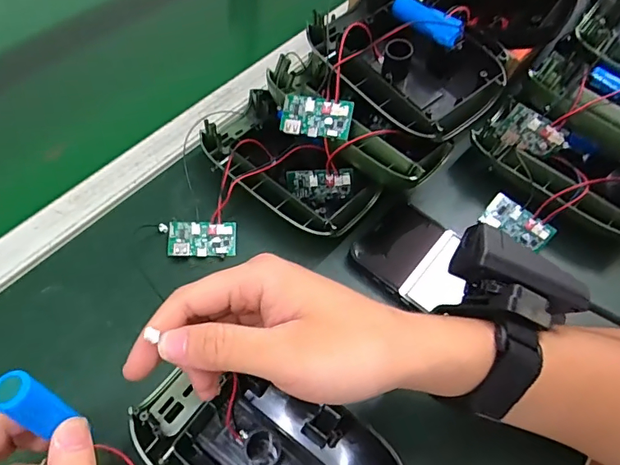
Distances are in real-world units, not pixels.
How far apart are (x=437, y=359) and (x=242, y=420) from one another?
0.452 feet

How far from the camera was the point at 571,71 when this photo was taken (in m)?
0.467

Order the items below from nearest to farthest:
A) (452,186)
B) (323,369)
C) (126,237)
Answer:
(323,369), (126,237), (452,186)

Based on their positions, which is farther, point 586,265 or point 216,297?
point 586,265

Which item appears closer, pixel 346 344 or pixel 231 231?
pixel 346 344

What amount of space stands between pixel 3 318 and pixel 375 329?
0.932ft

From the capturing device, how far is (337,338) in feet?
0.714

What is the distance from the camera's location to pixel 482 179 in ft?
1.520

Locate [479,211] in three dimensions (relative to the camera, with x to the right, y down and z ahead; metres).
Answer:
(0.152, -0.019, 0.437)

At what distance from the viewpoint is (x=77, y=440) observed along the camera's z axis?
8.94 inches

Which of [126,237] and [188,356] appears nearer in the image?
[188,356]

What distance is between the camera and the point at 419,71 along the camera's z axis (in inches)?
16.85

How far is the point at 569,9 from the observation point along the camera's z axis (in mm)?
475

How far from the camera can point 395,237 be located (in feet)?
1.504

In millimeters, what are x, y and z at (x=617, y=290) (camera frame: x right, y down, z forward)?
(253, 48, 410)

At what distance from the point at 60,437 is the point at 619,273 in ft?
1.423

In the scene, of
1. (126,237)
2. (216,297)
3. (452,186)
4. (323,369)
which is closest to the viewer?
(323,369)

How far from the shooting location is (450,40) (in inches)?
15.07

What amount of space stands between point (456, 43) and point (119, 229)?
314 millimetres

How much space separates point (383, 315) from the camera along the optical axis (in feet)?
0.786

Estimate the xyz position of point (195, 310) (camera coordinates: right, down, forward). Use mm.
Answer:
(-57, 39, 234)

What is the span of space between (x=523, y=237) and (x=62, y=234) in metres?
0.390

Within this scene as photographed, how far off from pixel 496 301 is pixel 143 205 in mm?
294
